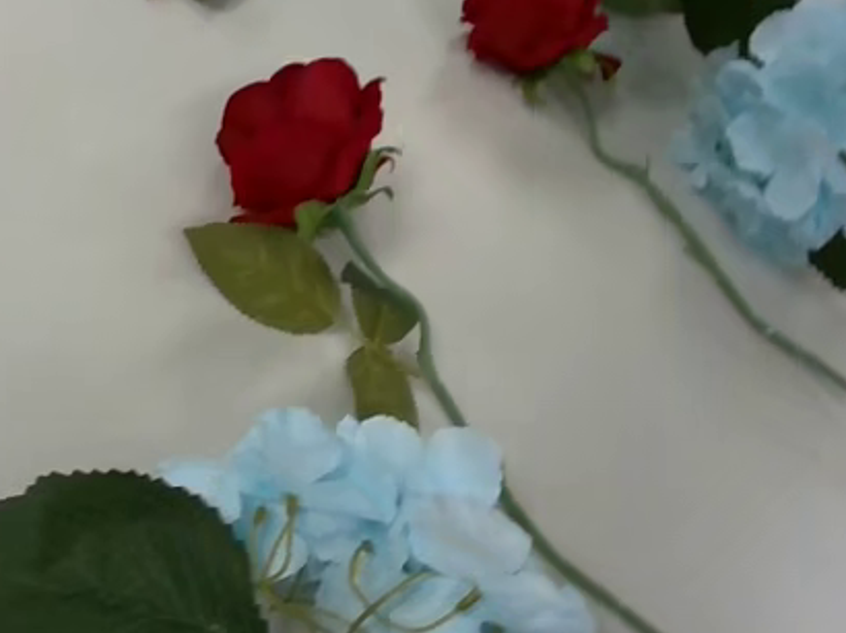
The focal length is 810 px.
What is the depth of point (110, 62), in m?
0.408
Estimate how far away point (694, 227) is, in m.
0.472
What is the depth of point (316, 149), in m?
0.336
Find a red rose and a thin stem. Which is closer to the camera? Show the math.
Red rose: at (285, 141), depth ≈ 33.3 cm
Thin stem: at (690, 238), depth ≈ 46.7 cm
Compare the depths: 33.3 < 46.7
Closer: red rose
